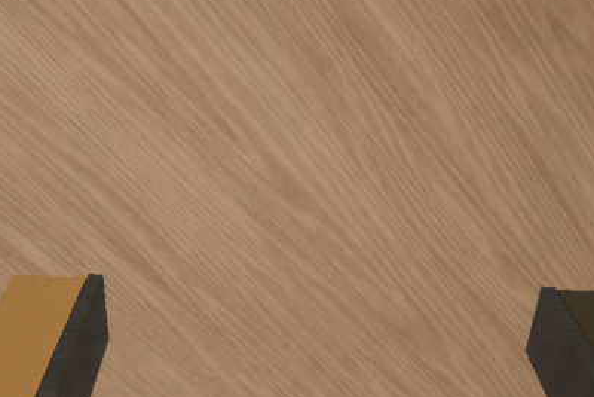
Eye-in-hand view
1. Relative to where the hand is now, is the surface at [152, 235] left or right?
Left.
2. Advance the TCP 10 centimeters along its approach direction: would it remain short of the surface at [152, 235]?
Yes.
